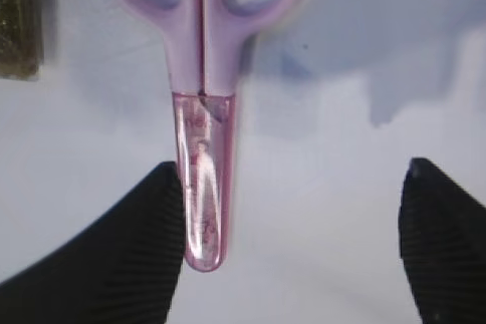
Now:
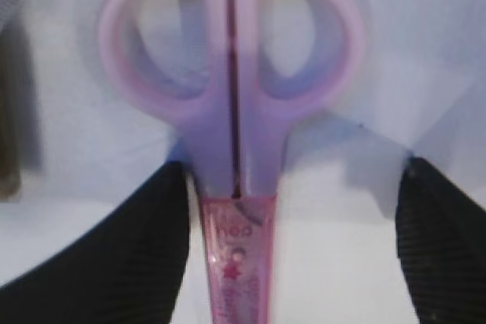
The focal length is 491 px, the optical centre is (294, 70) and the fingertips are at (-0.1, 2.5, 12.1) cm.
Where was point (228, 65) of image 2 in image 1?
out of view
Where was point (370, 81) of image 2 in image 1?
[311, 8]
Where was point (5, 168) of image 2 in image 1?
[26, 51]
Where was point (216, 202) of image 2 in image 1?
[185, 97]
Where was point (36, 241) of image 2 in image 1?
[47, 120]
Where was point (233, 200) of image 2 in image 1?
[199, 97]
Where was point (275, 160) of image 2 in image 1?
[231, 66]
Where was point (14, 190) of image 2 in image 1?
[33, 71]
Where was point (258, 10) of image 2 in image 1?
out of view
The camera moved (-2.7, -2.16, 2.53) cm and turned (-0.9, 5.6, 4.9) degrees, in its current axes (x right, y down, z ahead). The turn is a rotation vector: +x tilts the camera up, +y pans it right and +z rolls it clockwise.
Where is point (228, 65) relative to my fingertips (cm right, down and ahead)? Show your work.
Match in image 1: out of view, so can't triangulate
Depth by eye ~ 10.5 cm
Right of the camera = (x - centre x) * depth / focal length = (228 - 294) * 10.5 / 491 = -1.4 cm
Down from the camera = (y - centre y) * depth / focal length = (65 - 70) * 10.5 / 491 = -0.1 cm
From the fingertips = (right, down, depth) - fingertips = (-1.4, -0.1, 10.5) - (-0.1, 2.5, 12.1) = (-1.3, -2.6, -1.6) cm
Between the fingers? no
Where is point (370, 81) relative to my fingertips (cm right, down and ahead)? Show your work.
Match in image 1: (311, 8)
Lens distortion: small
Without the rotation = (311, 8) rotated by (0.9, -5.6, -4.9) degrees = (257, 1)
Parallax in x = 257 - 370 = -113 px
Pixels from centre = 257 - 294 = -37 px
Depth = (focal length * move right - pixels from centre * move ahead) / parallax = (491 * (-2.7) - (-37) * 2.53) / (-113) = (-1325.7 - (-93.61)) / (-113) = -1232.09 / (-113) = 10.9 cm
Right of the camera = (x - centre x) * depth / focal length = (370 - 294) * 10.9 / 491 = 1.7 cm
Down from the camera = (y - centre y) * depth / focal length = (81 - 70) * 10.9 / 491 = 0.2 cm
From the fingertips = (right, down, depth) - fingertips = (1.7, 0.2, 10.9) - (-0.1, 2.5, 12.1) = (1.8, -2.3, -1.2) cm
Between the fingers? no
